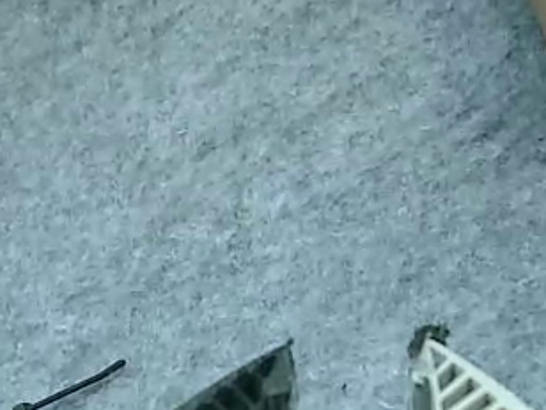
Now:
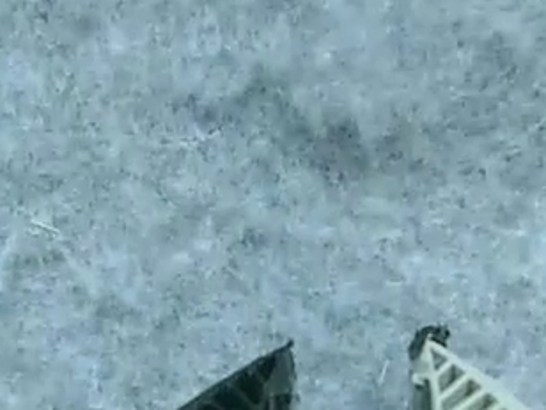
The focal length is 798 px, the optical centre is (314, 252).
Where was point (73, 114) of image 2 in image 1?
out of view
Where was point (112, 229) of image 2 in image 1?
out of view
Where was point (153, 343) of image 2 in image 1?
out of view
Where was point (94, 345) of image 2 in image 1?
out of view
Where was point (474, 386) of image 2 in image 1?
on the gripper
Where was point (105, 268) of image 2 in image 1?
out of view
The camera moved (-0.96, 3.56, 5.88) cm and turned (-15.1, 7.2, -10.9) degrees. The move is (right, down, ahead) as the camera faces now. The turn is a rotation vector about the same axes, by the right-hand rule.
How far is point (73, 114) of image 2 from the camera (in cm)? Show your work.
In image 1: out of view, so can't triangulate
Estimated depth ~ 14.7 cm
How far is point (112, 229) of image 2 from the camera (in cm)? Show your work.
In image 1: out of view, so can't triangulate
Estimated depth ~ 14.4 cm
